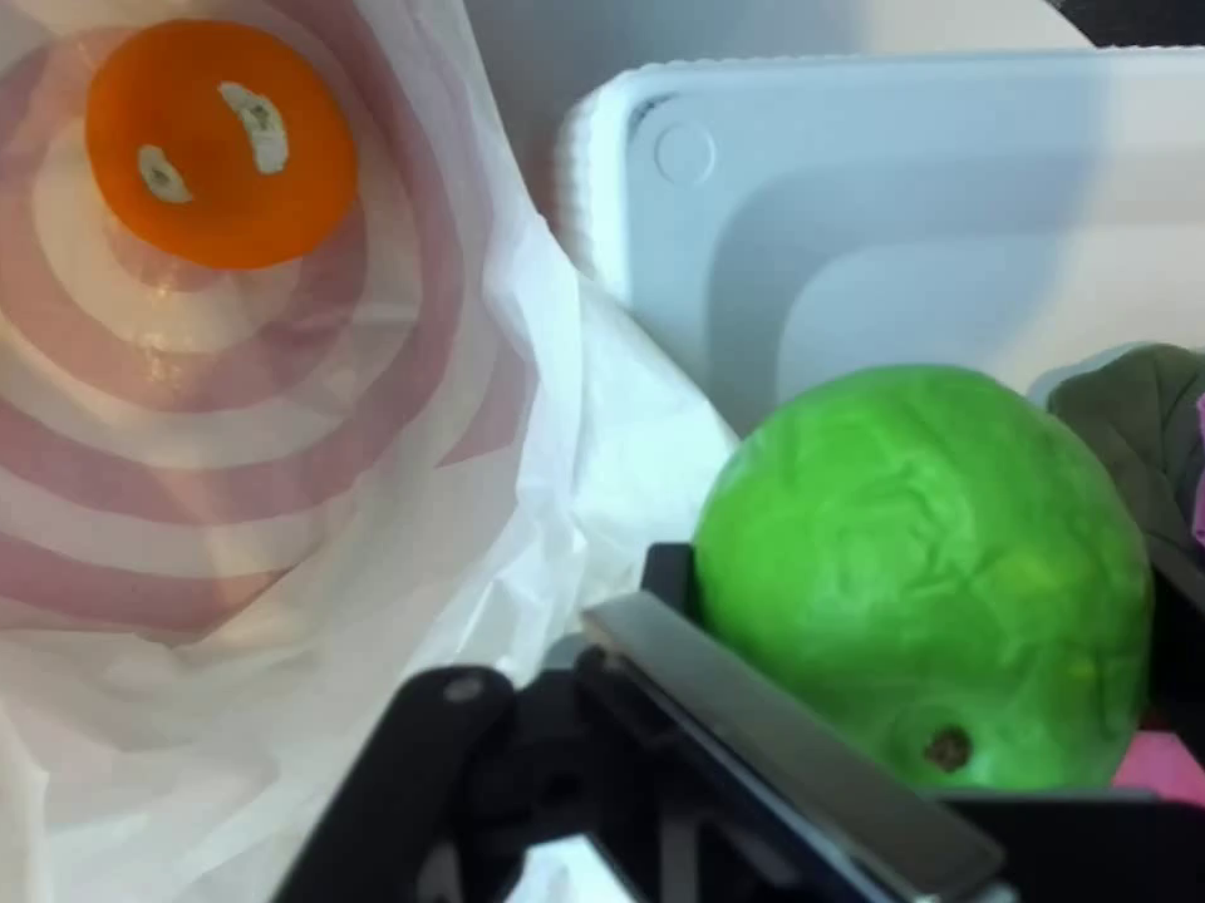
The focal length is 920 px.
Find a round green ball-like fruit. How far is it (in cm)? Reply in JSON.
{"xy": [920, 559], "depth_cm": 12.1}
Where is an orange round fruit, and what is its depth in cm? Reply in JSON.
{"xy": [217, 127], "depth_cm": 28.8}
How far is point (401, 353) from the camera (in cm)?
35.0
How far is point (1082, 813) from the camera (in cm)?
9.2
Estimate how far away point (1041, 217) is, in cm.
24.3
